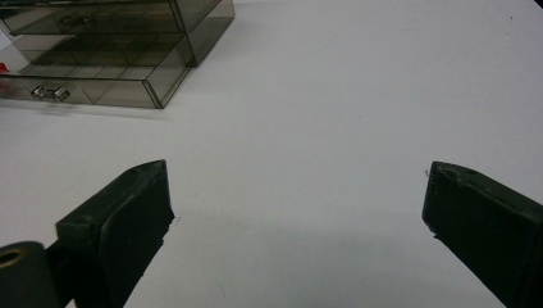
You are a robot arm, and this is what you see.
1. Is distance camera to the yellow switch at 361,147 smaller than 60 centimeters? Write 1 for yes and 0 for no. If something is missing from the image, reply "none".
none
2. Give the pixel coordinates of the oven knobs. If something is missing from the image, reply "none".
none
